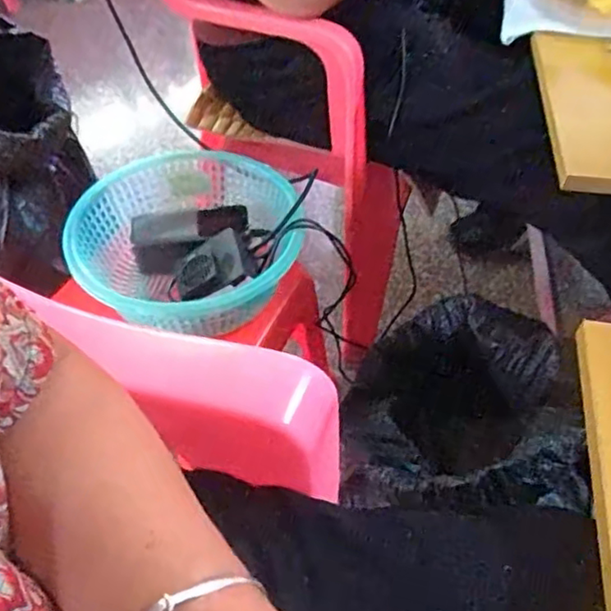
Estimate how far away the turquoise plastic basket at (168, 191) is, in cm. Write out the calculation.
Endpoints: (61, 243), (303, 243)
Actual span ~ 26.7 cm
Span in pixels = 303 - 61 = 242 px
Focal length ~ 630 px
Distance from the camera = focal length * actual span / span in pixels = 630 * 26.7 / 242 = 69.5 cm
